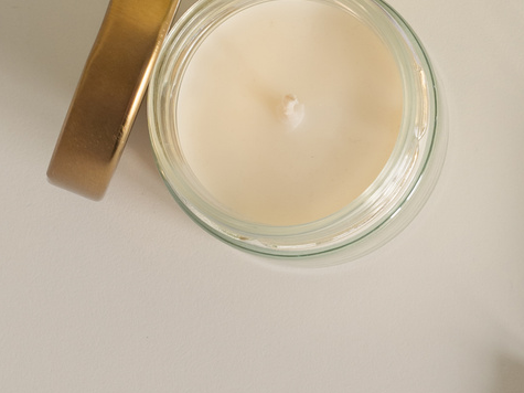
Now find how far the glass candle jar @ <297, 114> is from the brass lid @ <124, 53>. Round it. Around 4 centimeters.
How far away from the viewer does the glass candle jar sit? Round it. Around 43 centimeters.
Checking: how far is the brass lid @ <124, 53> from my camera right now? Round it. Around 42 centimeters.
